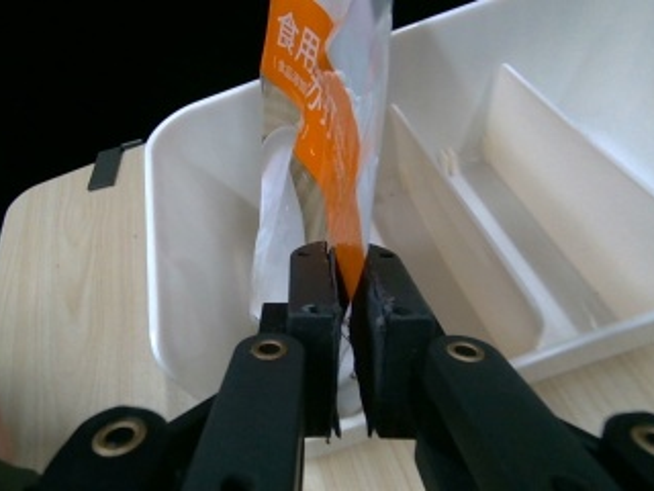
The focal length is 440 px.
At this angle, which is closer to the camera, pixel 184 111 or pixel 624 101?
pixel 184 111

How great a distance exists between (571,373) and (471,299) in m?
0.049

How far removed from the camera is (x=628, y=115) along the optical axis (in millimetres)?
236

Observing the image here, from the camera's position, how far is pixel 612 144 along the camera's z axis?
0.815 feet

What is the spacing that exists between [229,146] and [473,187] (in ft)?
0.448

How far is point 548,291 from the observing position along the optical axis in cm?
21.2

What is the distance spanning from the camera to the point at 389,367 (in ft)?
0.254

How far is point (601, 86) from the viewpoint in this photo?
241 mm

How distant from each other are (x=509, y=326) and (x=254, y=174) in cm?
14.2

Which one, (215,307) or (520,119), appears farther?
(520,119)

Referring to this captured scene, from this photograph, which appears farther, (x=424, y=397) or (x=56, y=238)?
(x=56, y=238)

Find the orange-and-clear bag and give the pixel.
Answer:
(328, 131)

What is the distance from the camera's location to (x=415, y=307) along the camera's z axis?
3.08 inches

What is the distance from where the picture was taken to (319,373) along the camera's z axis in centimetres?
7.8

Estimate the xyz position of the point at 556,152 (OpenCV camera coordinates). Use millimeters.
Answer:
(100, -41, 202)

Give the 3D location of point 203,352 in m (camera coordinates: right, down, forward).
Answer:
(-0.043, 0.037, 0.152)

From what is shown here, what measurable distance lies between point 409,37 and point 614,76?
11.1 centimetres

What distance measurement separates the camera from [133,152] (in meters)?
0.347
